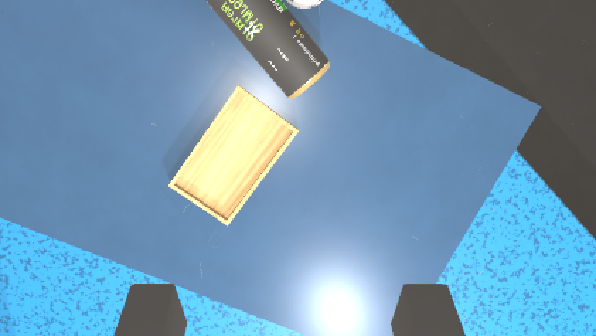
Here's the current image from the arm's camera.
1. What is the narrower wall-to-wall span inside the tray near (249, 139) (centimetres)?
6.8 cm
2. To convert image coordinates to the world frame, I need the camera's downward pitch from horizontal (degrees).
77°
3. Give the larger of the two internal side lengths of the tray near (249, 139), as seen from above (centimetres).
12.1 cm
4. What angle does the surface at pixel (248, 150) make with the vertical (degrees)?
90°
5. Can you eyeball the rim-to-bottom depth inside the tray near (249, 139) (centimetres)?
0.8 cm
